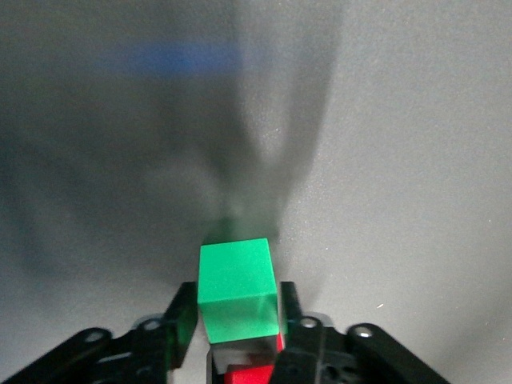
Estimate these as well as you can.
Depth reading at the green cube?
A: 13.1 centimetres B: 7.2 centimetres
A
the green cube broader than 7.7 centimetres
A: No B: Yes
A
